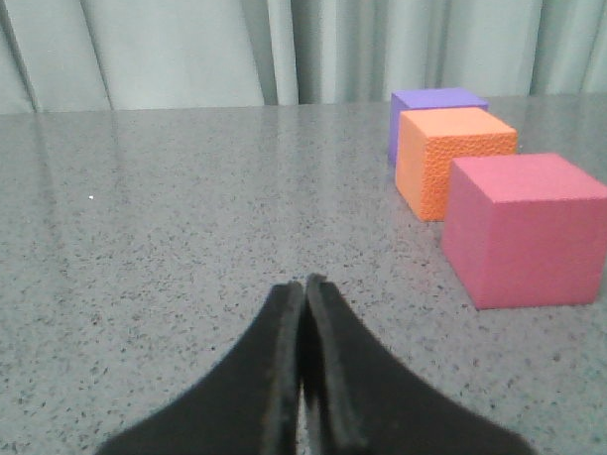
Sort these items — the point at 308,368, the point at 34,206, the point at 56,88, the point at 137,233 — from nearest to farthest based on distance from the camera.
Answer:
the point at 308,368 < the point at 137,233 < the point at 34,206 < the point at 56,88

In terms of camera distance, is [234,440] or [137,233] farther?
[137,233]

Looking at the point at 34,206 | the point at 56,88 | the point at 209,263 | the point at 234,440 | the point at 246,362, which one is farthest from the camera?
the point at 56,88

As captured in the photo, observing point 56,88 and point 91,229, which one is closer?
point 91,229

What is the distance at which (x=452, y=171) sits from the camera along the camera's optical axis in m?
0.272

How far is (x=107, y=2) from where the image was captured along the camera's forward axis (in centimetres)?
57.6

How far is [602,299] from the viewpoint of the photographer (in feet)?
0.829

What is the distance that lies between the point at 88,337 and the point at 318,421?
0.598 feet

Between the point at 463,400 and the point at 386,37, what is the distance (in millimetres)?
534

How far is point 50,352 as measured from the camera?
0.228 meters

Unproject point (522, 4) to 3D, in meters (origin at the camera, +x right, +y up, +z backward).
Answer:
(0.270, 0.275, -0.592)

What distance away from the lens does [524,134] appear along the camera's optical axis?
0.497 metres

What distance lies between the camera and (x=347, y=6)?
59.9 centimetres

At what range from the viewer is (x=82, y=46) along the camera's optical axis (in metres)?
0.588

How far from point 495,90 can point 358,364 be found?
2.132 feet

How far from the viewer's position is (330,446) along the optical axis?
0.072 metres

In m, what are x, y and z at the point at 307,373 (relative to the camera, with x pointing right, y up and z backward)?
(0.001, -0.031, -0.104)

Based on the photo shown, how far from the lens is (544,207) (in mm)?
223

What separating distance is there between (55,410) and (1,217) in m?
0.215

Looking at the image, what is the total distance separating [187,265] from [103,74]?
1.420 ft

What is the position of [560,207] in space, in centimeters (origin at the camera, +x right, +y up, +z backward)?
(11.7, 0.9, -22.3)

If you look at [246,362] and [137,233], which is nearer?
[246,362]

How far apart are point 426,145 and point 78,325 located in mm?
224
